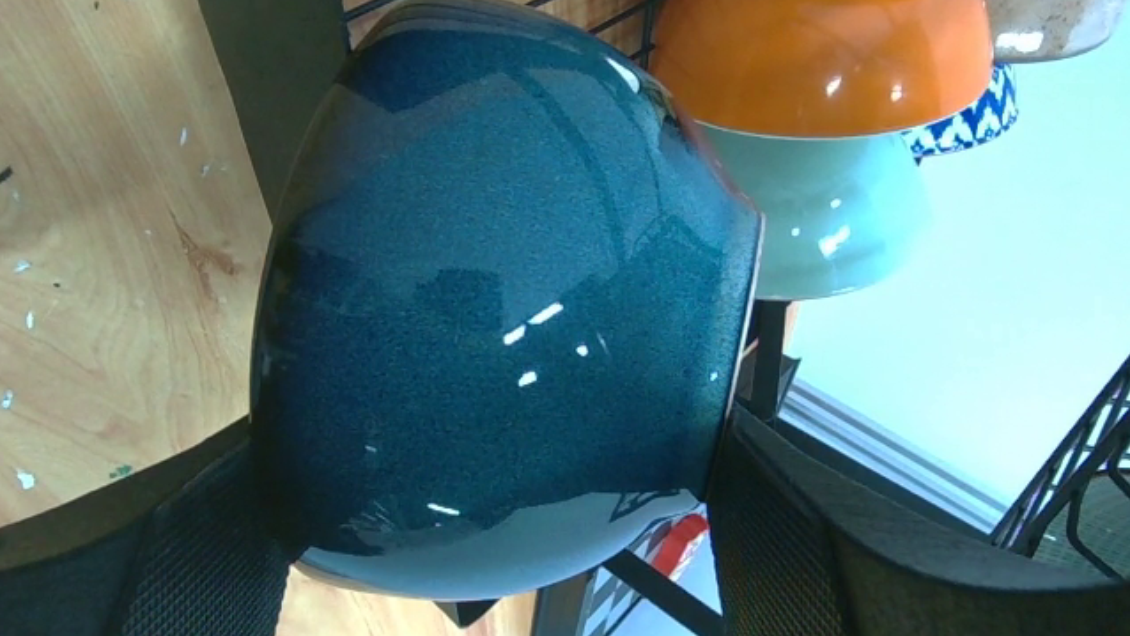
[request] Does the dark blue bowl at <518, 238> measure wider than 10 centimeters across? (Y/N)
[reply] N.
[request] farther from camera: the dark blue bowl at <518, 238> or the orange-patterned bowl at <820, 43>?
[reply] The orange-patterned bowl.
